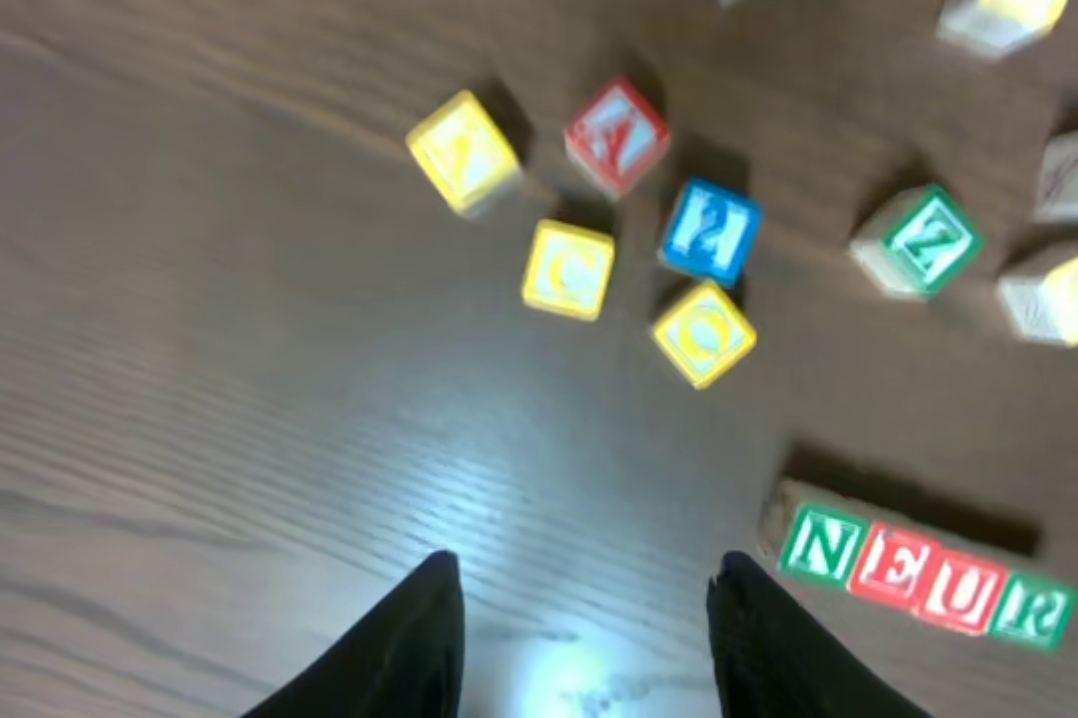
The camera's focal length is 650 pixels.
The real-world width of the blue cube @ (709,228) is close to 3 centimetres.
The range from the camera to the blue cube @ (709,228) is 24 centimetres.
